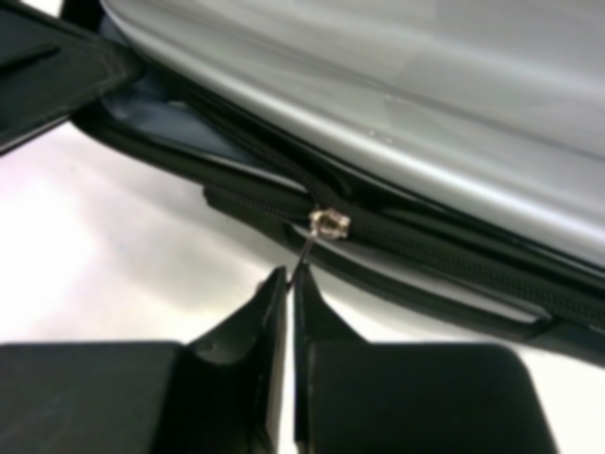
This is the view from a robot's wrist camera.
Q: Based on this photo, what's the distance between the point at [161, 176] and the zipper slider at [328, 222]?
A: 0.179 m
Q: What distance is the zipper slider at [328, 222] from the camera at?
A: 0.154 m
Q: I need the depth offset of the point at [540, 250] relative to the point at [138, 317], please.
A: -0.117 m
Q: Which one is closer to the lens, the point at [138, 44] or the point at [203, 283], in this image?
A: The point at [138, 44]
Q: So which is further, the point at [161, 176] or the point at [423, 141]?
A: The point at [161, 176]
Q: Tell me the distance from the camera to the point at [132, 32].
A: 0.166 m
